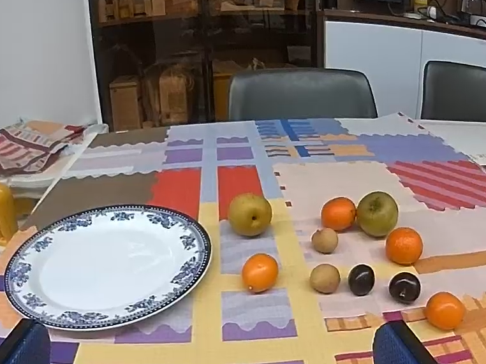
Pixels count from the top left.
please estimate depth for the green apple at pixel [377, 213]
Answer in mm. 400 mm, roughly.
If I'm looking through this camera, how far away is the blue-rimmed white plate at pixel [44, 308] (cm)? The blue-rimmed white plate at pixel [44, 308] sits about 32.9 cm away.
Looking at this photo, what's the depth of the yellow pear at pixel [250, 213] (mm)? 419 mm.
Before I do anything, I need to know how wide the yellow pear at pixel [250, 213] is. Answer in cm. Roughly 4.9 cm.
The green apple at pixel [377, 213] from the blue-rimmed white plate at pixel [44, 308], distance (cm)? Straight line: 35.1 cm.
